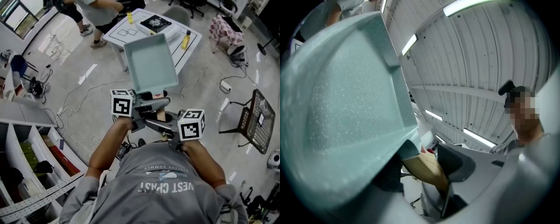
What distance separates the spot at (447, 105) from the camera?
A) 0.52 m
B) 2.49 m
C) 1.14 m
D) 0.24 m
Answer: B
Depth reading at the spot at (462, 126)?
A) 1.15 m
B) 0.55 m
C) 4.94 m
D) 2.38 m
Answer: D
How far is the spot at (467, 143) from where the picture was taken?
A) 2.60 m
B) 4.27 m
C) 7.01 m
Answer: A
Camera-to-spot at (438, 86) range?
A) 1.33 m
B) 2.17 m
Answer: B
